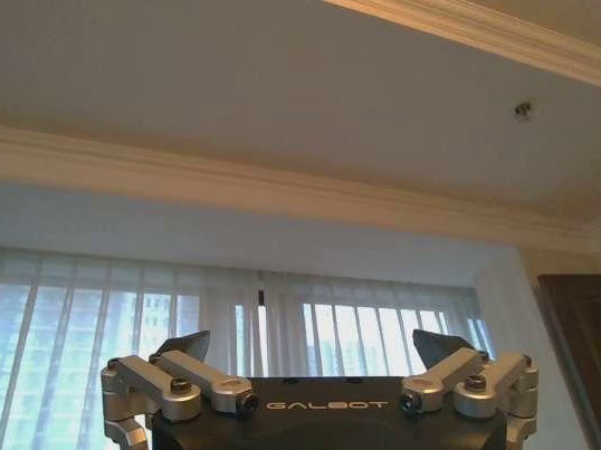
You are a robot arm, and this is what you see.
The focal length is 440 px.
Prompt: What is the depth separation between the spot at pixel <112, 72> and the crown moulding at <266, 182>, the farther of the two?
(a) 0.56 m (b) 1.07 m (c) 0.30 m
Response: a

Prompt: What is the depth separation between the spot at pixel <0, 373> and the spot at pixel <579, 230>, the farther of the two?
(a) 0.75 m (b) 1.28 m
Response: a

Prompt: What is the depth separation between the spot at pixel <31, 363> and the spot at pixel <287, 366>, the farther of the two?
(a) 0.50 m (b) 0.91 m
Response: a

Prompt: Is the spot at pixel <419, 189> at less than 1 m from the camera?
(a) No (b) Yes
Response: a

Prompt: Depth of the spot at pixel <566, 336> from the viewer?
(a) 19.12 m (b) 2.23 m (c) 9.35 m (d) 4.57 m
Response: b

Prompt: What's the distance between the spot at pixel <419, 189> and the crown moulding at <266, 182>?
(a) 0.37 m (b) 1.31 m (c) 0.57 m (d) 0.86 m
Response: d

